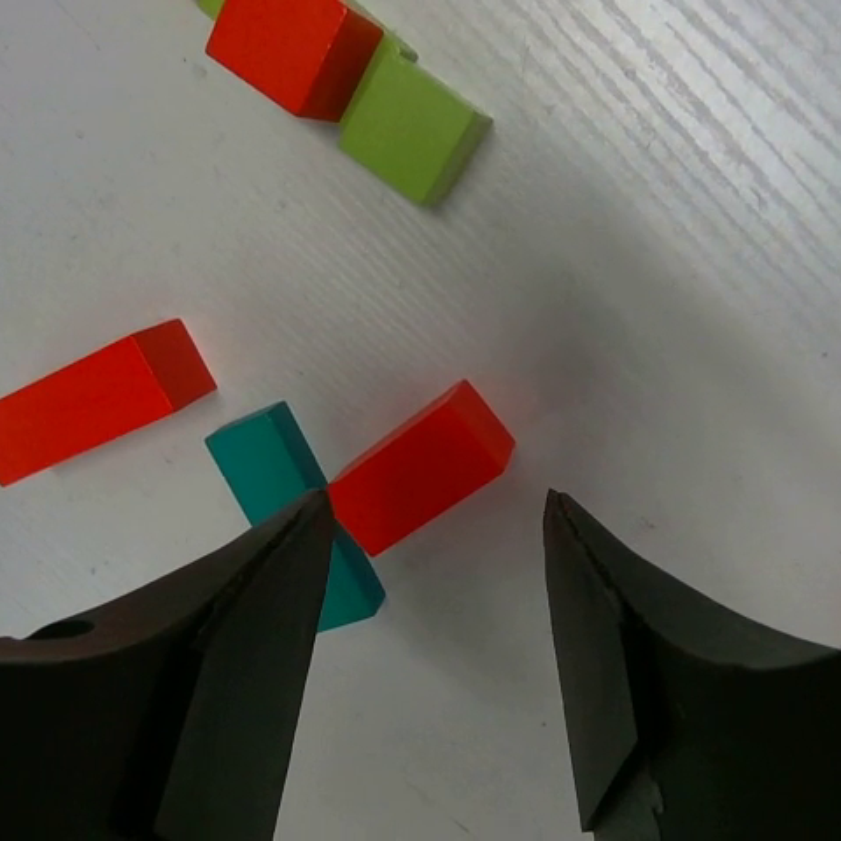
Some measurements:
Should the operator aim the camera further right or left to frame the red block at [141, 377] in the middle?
left
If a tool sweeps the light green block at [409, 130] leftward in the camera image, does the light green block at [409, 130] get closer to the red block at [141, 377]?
yes
